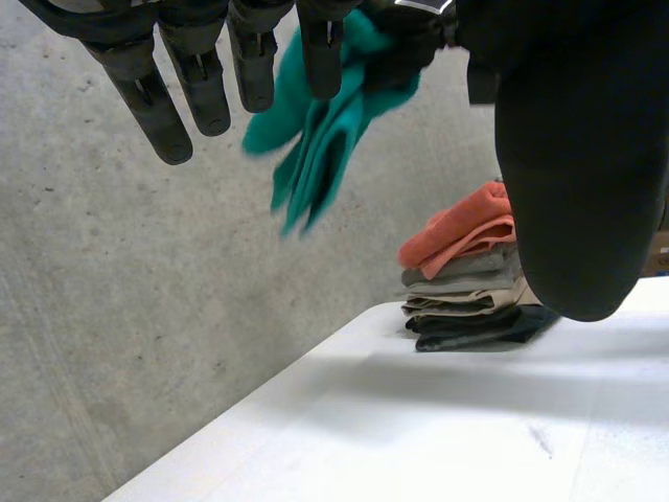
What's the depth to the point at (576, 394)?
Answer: Approx. 43.2 centimetres.
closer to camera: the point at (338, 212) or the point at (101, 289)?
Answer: The point at (101, 289).
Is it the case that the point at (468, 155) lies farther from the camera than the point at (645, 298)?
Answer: Yes.
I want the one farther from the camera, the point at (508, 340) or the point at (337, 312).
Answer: The point at (337, 312).
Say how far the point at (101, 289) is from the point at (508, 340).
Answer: Approx. 60.0 centimetres.
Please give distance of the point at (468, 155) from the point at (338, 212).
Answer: Approx. 80.3 centimetres.
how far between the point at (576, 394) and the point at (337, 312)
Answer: Approx. 56.7 centimetres.
